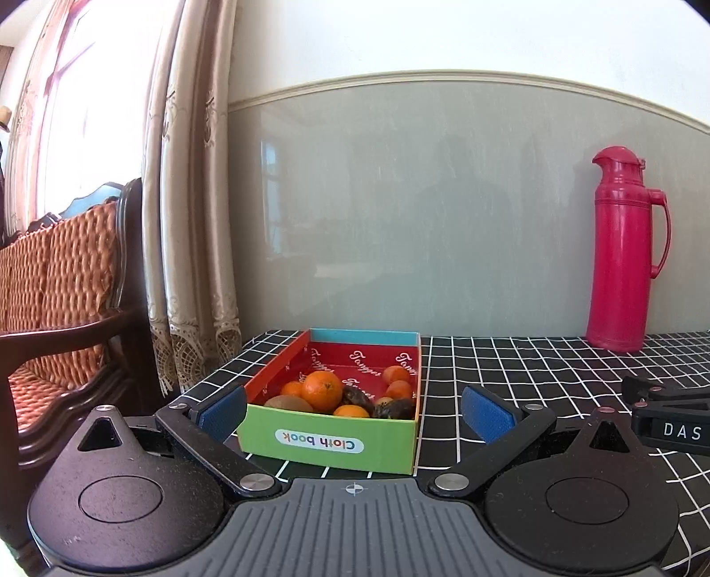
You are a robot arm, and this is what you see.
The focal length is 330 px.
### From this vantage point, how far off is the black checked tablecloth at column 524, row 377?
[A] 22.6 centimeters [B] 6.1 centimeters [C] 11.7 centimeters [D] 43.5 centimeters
[D] 43.5 centimeters

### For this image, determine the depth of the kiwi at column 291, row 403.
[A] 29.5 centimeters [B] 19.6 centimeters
[A] 29.5 centimeters

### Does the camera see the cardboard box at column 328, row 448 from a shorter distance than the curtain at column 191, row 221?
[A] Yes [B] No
[A] Yes

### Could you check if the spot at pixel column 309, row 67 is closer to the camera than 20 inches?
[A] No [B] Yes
[A] No

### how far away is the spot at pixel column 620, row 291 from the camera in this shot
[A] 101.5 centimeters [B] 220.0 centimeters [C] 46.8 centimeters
[C] 46.8 centimeters

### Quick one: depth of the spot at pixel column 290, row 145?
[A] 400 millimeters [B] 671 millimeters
[B] 671 millimeters

